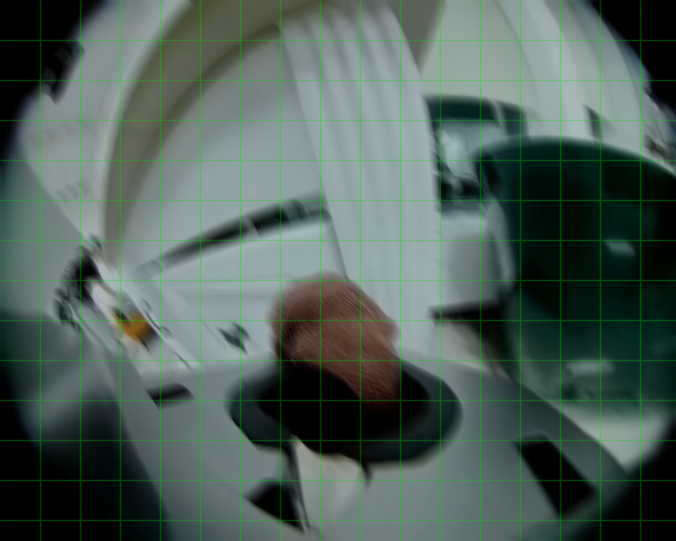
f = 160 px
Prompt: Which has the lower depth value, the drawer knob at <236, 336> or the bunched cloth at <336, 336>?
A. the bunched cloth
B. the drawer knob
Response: A

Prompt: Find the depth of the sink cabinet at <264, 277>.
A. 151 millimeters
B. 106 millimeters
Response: B

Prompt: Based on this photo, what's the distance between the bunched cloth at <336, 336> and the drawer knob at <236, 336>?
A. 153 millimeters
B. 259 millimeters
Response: A

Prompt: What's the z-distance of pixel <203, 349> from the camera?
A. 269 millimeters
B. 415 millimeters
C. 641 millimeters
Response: A

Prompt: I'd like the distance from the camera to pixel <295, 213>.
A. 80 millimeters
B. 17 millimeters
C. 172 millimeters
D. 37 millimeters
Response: A

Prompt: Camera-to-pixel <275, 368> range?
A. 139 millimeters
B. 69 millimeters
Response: B

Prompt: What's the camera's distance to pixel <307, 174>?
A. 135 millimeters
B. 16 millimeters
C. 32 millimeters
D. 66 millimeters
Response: D

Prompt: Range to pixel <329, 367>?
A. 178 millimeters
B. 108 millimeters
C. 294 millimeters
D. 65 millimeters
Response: D

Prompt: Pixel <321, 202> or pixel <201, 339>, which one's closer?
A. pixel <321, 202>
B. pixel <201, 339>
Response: A

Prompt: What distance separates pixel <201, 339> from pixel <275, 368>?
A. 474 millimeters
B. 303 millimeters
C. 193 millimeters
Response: B

